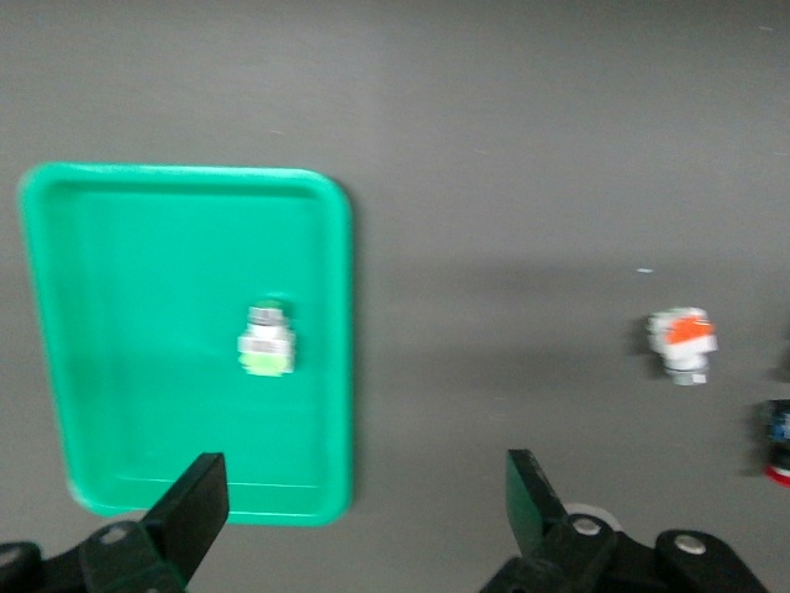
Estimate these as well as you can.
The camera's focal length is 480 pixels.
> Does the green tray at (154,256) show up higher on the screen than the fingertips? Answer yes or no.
yes
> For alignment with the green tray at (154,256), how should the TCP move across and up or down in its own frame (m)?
left 0.204m, up 0.080m
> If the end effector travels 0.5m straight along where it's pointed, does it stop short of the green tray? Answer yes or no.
no
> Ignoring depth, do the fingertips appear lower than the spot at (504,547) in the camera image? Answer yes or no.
no
